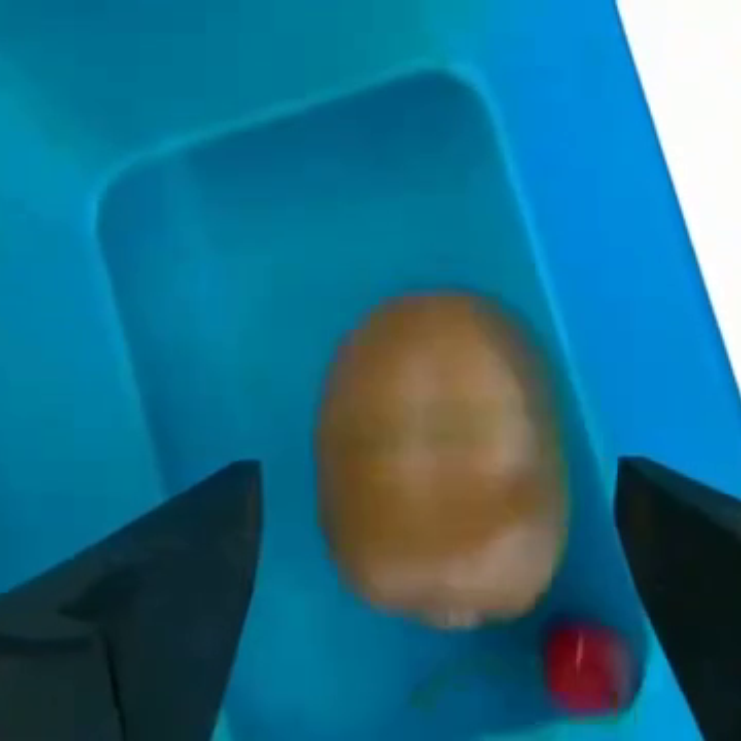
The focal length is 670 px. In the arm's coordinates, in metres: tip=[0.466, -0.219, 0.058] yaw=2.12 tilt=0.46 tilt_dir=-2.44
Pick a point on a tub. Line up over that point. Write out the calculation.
Tub: pixel (268, 268)
Spot straight below the gripper: (446, 478)
Gap right in the image ≈ -0.045 m
Gap up in the image ≈ 0.051 m
Image right, in the arm's axes = (cos(yaw), sin(yaw)) = (cos(2.12), sin(2.12)) = (-0.522, 0.853)
Image up, in the arm's axes = (-sin(yaw), cos(yaw)) = (-0.853, -0.522)
Move = gap right × image right + gap up × image up = -0.045 × (-0.522, 0.853) + 0.051 × (-0.853, -0.522) = (-0.020, -0.065) m
New position = tip + move = (0.466, -0.219) + (-0.020, -0.065) = (0.446, -0.284) m
Distance to move = √((-0.020)² + (-0.065)²) = 0.068 m
Already lined up (within 0.02 m)? 0.068 ≥ 0.02, so no
